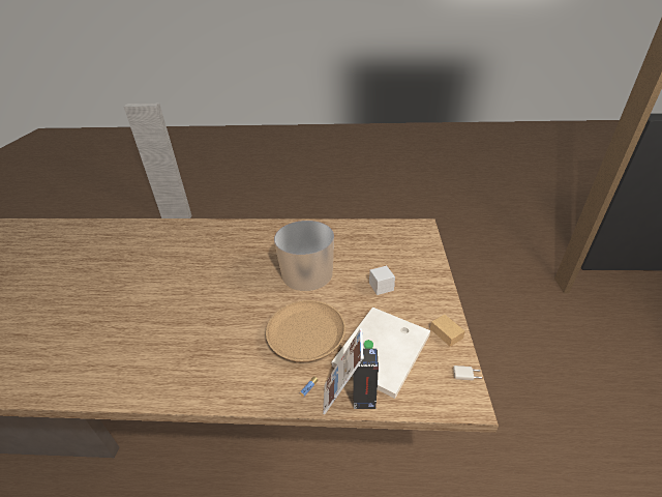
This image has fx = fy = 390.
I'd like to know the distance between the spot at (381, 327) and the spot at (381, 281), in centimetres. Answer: 14.8
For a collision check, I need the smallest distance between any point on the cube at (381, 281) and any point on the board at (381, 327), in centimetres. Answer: 6.7
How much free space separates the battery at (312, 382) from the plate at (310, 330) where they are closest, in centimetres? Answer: 3.7
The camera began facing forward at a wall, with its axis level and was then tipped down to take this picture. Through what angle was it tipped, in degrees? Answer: 36
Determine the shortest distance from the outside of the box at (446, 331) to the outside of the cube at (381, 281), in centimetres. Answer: 16.7
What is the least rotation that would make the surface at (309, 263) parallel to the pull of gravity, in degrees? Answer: 3
